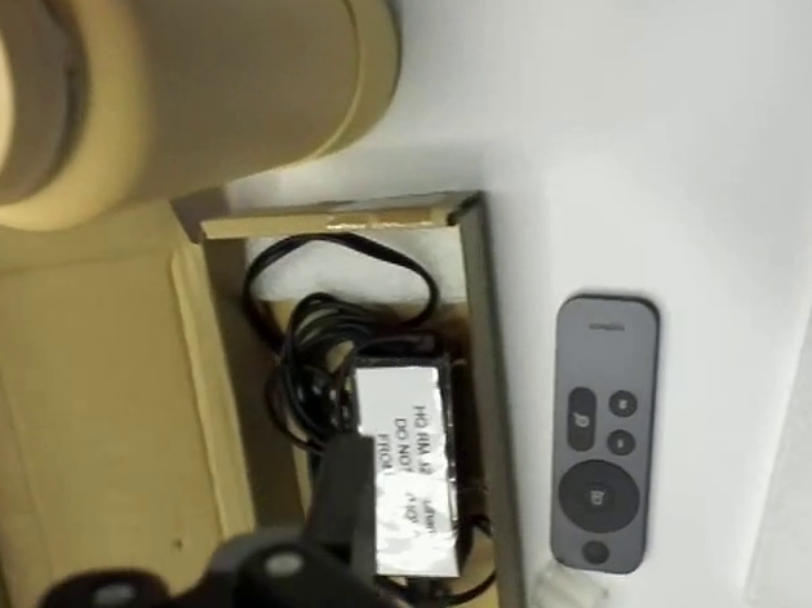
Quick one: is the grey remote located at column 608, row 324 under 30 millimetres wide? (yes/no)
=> no
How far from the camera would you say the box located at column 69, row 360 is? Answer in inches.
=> about 17.3 inches
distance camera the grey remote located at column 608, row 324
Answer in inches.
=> about 16.8 inches
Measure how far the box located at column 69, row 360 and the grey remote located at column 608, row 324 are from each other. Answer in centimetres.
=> about 24.9 centimetres
